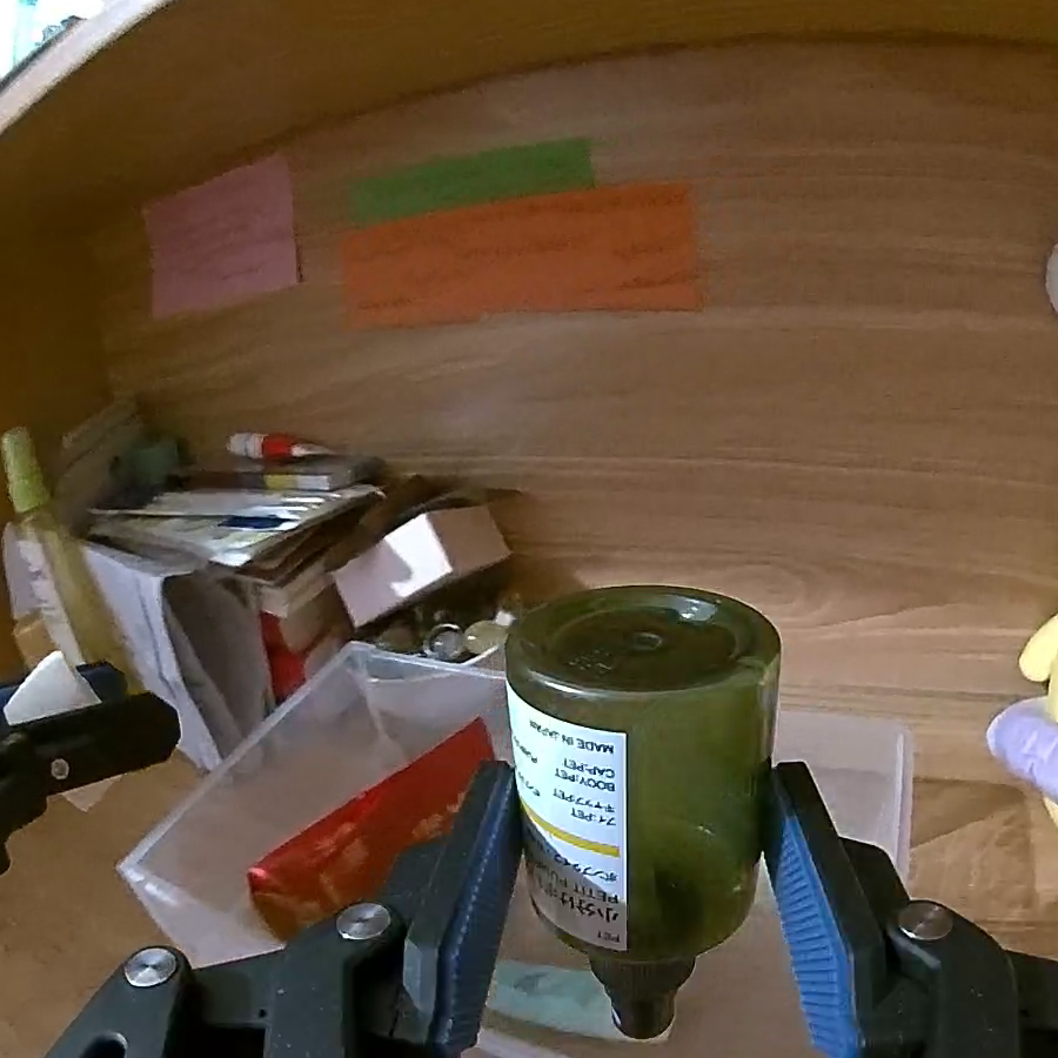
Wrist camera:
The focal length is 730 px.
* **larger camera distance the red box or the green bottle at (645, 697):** The red box.
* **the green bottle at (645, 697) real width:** 3.5 cm.
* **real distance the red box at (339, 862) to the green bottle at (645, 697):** 20.8 cm.
